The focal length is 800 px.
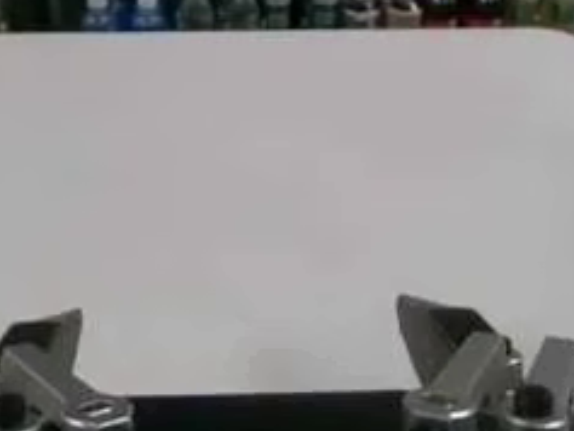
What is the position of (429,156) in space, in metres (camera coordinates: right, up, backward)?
(0.078, 0.034, -0.445)

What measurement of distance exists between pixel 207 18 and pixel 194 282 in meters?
1.004

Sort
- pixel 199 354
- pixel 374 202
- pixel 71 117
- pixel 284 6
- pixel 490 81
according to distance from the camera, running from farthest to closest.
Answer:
pixel 284 6 → pixel 490 81 → pixel 71 117 → pixel 374 202 → pixel 199 354

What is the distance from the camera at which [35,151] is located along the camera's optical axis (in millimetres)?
427

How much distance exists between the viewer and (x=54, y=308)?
326 mm

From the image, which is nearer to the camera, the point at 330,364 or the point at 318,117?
the point at 330,364

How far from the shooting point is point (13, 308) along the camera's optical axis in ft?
1.062

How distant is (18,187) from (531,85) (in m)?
0.331

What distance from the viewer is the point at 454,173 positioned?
431 mm

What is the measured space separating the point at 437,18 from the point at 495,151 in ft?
3.125

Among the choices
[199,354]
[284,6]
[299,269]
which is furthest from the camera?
[284,6]

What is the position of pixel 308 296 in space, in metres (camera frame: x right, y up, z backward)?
(0.008, -0.034, -0.342)

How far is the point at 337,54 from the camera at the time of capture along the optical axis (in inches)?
21.77

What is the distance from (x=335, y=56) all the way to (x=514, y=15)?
0.916 metres

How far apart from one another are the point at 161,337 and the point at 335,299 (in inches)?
2.97

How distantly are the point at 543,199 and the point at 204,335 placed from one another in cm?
19.7

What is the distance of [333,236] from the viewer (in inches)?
14.94

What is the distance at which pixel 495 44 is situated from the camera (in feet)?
1.906

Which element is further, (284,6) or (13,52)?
(284,6)

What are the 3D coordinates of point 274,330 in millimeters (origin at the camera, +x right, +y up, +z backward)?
(-6, -45, -324)

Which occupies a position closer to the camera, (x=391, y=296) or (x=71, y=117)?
(x=391, y=296)

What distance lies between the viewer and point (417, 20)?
52.42 inches

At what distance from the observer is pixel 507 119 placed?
19.10 inches
